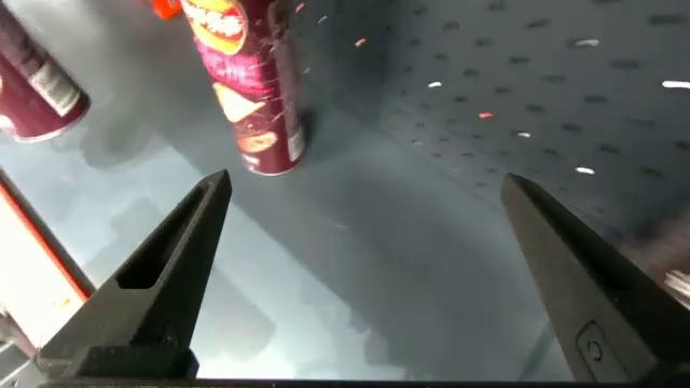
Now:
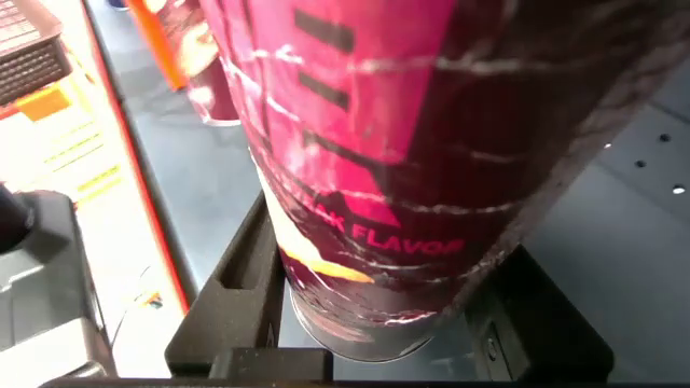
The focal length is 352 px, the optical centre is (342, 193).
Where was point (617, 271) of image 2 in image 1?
[344, 174]
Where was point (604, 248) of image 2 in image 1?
[338, 161]
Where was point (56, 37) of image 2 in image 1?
out of view
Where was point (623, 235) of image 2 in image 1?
[351, 151]
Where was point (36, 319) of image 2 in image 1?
out of view
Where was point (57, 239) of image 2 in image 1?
out of view
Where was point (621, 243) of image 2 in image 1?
[349, 156]
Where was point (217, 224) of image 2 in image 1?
[71, 204]
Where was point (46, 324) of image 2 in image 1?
out of view
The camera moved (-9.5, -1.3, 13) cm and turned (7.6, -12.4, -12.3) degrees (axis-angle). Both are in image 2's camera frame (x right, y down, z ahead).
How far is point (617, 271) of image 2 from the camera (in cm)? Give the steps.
In image 1: (344, 174)
Lens distortion: small
Without the rotation = (344, 174) rotated by (-7.6, 12.4, 12.3) degrees = (420, 230)
Parallax in x = 420 - 617 = -197 px
Pixels from centre = 420 - 342 = 78 px
Depth = (focal length × move right - pixels from centre × move ahead) / parallax = (352 × (-9.5) - 78 × 13) / (-197) = (-3344 - 1014) / (-197) = -4358 / (-197) = 22.1 cm
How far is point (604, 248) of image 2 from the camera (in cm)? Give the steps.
In image 1: (338, 161)
Lens distortion: small
Without the rotation = (338, 161) rotated by (-7.6, 12.4, 12.3) degrees = (417, 216)
Parallax in x = 417 - 604 = -187 px
Pixels from centre = 417 - 342 = 75 px
Depth = (focal length × move right - pixels from centre × move ahead) / parallax = (352 × (-9.5) - 75 × 13) / (-187) = (-3344 - 975) / (-187) = -4319 / (-187) = 23.1 cm
